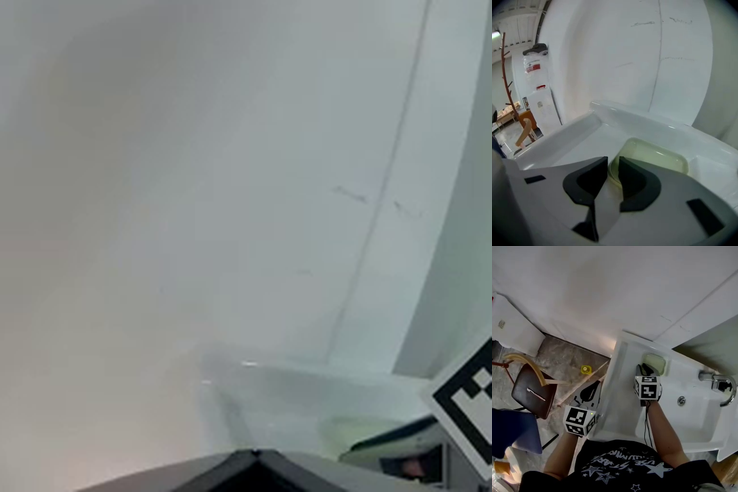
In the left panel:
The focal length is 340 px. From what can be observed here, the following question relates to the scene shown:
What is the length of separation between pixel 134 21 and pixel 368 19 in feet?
0.814

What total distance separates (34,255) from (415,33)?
48.3 centimetres

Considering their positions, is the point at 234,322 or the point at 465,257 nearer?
the point at 234,322

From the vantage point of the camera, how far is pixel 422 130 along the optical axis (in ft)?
1.193

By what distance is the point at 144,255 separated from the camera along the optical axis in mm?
322

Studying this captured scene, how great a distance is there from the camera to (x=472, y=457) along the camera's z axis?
0.482ft

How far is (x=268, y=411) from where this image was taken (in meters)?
0.319

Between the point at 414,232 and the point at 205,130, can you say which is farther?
the point at 414,232

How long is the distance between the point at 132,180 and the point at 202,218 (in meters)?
0.076

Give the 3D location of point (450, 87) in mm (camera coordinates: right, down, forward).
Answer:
(246, -198, 365)

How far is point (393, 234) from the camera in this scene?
0.371m

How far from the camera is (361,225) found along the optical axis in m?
0.362

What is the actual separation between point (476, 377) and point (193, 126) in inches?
11.93

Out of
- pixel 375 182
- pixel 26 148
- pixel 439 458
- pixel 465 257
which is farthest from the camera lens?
pixel 465 257

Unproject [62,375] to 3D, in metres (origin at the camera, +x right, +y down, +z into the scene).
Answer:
(-0.193, 0.133, 0.317)

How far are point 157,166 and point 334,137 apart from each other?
0.181 metres

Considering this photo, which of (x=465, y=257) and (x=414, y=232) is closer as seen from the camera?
(x=414, y=232)

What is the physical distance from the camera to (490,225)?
57.3 centimetres

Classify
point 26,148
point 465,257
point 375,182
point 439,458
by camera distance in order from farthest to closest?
point 465,257 → point 375,182 → point 26,148 → point 439,458

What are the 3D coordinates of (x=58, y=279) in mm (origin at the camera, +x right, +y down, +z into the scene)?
(-184, 31, 308)

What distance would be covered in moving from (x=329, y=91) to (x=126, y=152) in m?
0.214

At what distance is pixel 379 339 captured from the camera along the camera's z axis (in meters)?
0.383

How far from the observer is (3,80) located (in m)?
0.278
